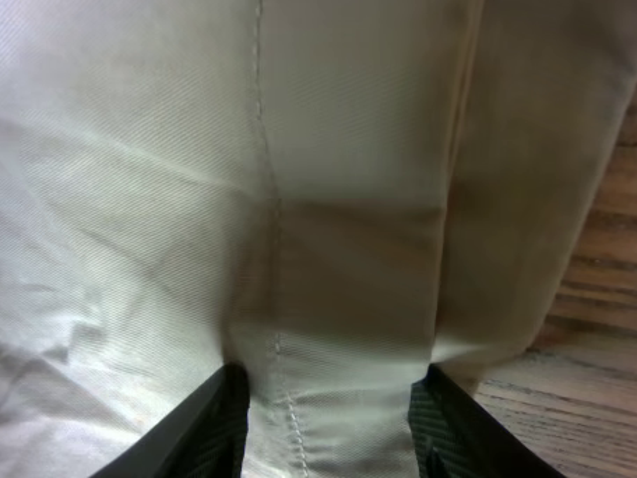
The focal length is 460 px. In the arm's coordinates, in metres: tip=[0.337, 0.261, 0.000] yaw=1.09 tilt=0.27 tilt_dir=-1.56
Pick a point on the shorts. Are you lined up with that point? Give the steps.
Shorts: pixel (333, 185)
Going straight down, the gripper lands at: (327, 389)
Error right in the image ≈ -0.001 m
Error up in the image ≈ 0.046 m
Image right, in the arm's axes = (cos(yaw), sin(yaw)) = (cos(1.09), sin(1.09)) = (0.462, 0.887)
Image up, in the arm's axes = (-sin(yaw), cos(yaw)) = (-0.887, 0.462)
Move = error right * image right + error up * image up = -0.001 * (0.462, 0.887) + 0.046 * (-0.887, 0.462) = (-0.041, 0.020) m
Goal = tip + move = (0.337, 0.261) + (-0.041, 0.020) = (0.296, 0.281) m
Length of the move = sqrt((-0.041)^2 + 0.020^2) = 0.046 m
Lined up (within 0.02 m)? 0.046 >= 0.02, so no
